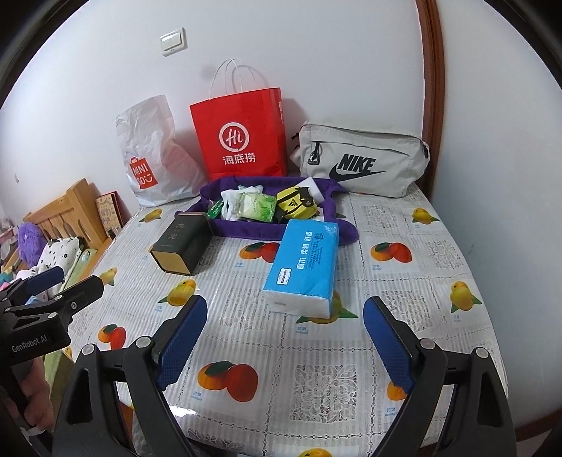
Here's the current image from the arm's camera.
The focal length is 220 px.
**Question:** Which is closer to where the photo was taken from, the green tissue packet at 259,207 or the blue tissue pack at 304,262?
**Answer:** The blue tissue pack

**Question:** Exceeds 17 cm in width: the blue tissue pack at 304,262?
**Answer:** Nope

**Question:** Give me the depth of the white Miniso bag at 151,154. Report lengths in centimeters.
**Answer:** 46.7 cm

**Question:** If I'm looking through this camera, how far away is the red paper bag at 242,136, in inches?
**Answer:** 20.3 in

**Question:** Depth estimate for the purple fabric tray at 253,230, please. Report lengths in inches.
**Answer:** 16.8 in

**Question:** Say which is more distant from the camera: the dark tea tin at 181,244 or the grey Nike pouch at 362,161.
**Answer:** The grey Nike pouch

